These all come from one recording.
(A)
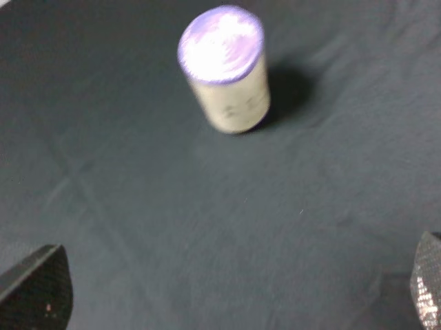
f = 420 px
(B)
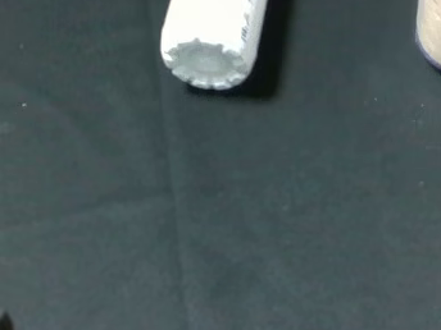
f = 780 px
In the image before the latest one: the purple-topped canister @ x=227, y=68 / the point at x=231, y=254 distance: 173 millimeters
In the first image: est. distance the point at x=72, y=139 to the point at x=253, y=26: 241 millimeters
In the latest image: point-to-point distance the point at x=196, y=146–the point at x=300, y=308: 108 millimeters
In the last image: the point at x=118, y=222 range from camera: 403 millimeters
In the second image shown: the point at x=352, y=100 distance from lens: 422 millimeters
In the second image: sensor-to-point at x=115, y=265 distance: 390 millimeters
